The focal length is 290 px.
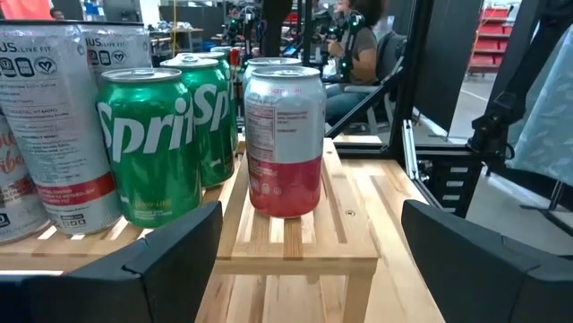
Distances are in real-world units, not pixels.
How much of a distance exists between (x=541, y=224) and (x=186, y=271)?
3.028 meters

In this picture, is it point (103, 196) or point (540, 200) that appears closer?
point (103, 196)

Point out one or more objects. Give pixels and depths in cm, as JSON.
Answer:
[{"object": "red-and-white can", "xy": [284, 139], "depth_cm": 22.2}]

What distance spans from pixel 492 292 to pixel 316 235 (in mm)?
182

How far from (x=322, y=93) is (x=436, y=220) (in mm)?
159

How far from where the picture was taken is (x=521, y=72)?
2.373 feet

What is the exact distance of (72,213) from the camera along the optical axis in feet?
0.729

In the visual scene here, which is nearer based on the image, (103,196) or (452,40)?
(103,196)

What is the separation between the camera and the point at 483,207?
97.25 inches

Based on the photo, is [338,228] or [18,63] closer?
[18,63]

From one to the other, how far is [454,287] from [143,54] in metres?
0.267

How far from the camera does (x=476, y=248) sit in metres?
0.070

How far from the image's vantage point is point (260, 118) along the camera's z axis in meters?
0.222

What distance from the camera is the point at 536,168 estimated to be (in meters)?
2.473

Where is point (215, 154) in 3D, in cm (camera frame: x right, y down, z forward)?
(-7.2, -0.9, 28.7)

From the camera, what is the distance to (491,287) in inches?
2.63

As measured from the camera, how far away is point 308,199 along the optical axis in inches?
10.03

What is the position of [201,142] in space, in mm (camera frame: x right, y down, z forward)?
(-81, -20, 273)
